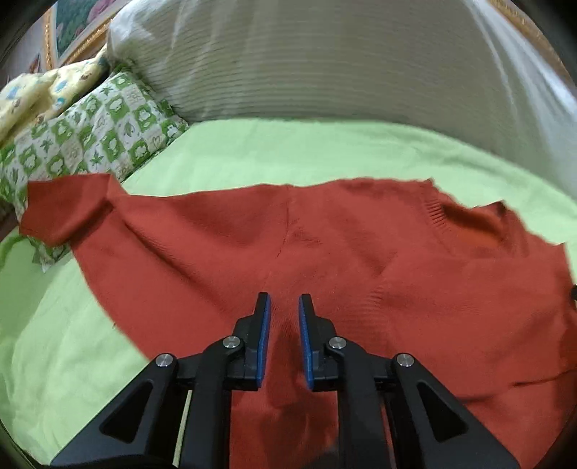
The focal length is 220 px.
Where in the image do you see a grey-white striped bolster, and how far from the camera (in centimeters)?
(325, 72), 24.4 centimeters

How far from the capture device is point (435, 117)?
0.791 feet

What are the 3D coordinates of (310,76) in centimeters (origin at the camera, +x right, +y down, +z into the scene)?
(3.5, -23.2, 25.1)

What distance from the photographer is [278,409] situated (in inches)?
4.24

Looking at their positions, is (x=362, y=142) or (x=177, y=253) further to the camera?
(x=362, y=142)

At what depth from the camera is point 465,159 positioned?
0.759 ft

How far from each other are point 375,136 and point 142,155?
369mm

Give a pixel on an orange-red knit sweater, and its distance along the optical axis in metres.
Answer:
[361, 260], 0.161 metres

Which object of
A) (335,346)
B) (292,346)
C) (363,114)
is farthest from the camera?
(363,114)

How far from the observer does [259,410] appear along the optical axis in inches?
4.24

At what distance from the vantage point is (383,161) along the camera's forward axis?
23.6 cm

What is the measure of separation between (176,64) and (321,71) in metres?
0.234

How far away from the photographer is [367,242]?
170 mm

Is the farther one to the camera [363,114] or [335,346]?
[363,114]

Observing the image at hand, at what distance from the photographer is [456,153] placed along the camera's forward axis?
0.234 m

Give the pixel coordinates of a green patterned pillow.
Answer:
(90, 137)

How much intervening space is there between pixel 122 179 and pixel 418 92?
0.484 m

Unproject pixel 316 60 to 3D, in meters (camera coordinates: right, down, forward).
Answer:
(0.043, -0.250, 0.231)

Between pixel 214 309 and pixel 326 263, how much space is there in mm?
93

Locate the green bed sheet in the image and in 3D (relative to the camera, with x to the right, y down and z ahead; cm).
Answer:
(289, 155), at (0.4, -10.1, 25.2)

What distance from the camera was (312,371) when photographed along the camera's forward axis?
0.068m
